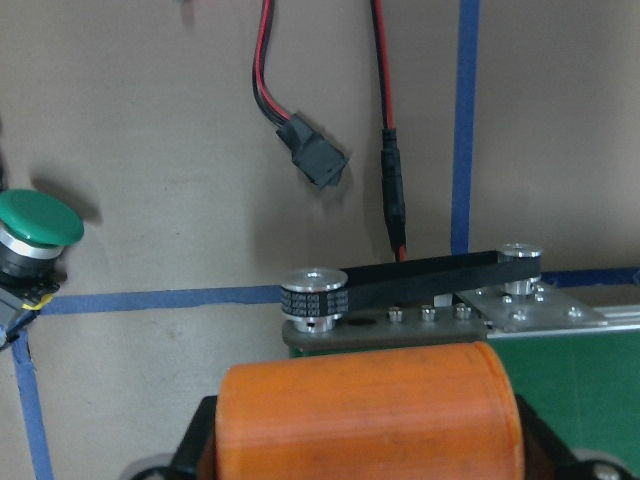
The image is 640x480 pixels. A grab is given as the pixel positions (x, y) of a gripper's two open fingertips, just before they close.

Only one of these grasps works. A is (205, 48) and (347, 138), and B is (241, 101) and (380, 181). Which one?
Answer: B

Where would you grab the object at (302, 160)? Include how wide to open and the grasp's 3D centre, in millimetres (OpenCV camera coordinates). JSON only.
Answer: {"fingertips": [[263, 163], [322, 104]], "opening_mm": 41, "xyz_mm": [-15, -54, 232]}

